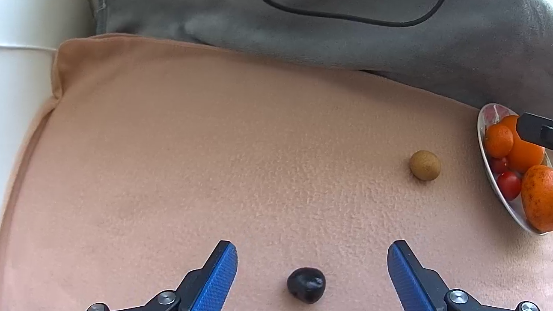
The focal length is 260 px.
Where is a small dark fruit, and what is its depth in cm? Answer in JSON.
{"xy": [306, 284], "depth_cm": 15.2}
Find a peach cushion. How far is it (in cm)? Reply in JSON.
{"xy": [189, 168], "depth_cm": 18.3}
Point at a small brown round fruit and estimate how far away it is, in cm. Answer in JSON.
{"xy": [424, 165], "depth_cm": 21.3}
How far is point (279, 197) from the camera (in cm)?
19.2
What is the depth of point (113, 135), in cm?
17.5
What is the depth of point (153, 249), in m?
0.151
